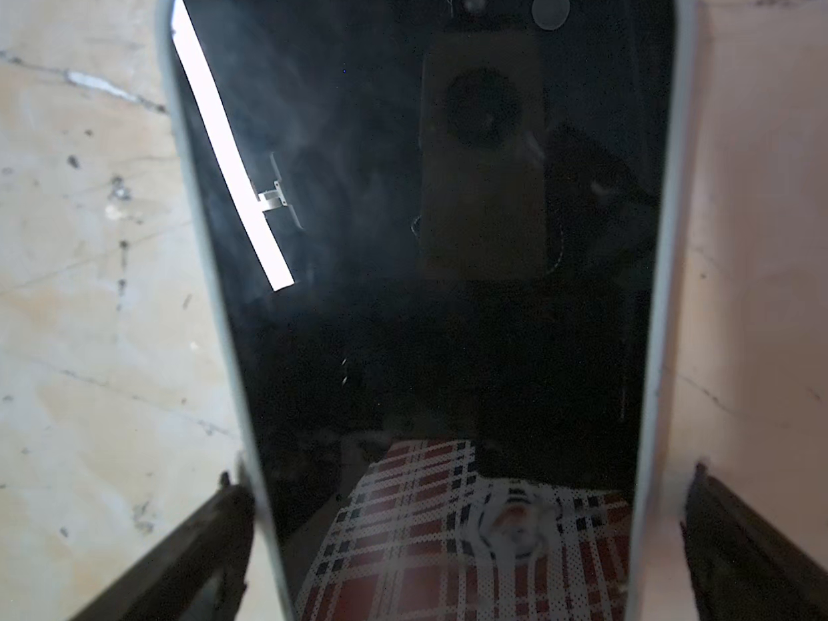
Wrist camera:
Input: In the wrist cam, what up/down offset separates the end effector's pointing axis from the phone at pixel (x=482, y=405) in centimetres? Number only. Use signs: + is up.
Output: +2.4
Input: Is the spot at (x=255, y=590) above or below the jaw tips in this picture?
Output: below
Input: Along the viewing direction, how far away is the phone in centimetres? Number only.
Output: 8.9
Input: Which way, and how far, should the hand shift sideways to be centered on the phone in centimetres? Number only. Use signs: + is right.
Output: +0.4
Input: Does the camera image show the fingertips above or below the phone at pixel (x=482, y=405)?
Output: below
